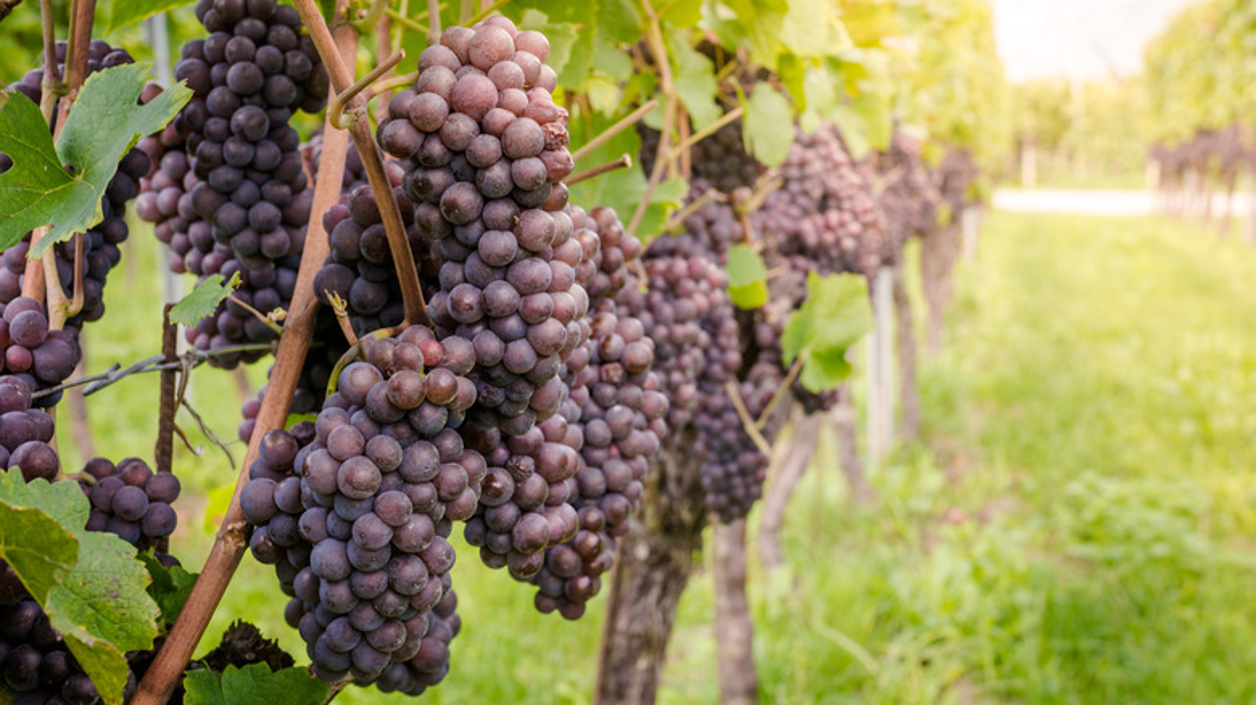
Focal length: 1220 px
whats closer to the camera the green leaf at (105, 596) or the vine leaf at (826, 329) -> The green leaf.
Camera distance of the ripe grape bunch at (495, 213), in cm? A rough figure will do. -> 39cm.
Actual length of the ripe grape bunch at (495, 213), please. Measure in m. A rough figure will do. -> 0.13m.
